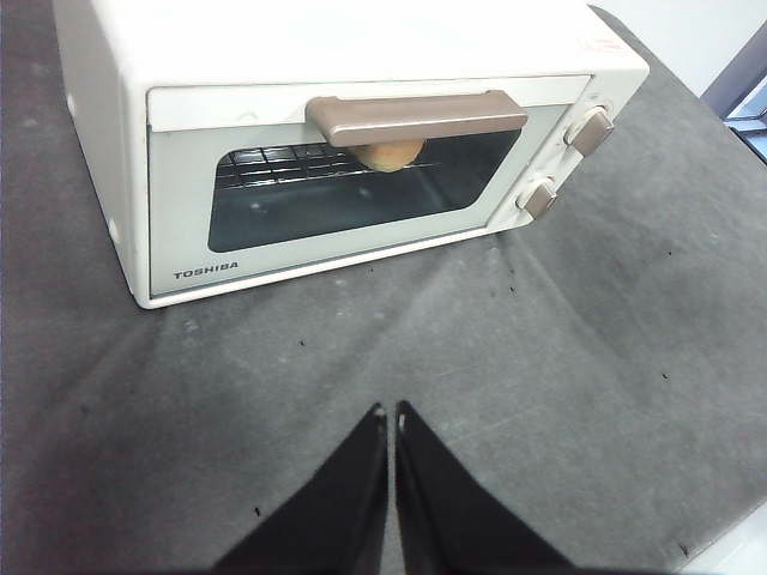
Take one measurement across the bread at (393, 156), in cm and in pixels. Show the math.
Real span ~ 4.2 cm
Edge pixels: (358, 160), (418, 154)
Span in the image = sqrt((418 - 358)**2 + (160 - 154)**2) = 60 px
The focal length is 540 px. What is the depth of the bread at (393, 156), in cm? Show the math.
Depth = focal length * real span / span in the image = 540 * 4.2 / 60 = 37.8 cm
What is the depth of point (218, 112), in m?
0.253
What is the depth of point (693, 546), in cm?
42.3
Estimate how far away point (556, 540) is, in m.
0.389
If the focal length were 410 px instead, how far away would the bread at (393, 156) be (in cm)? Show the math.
Depth = focal length * real span / span in the image = 410 * 4.2 / 60 = 28.7 cm
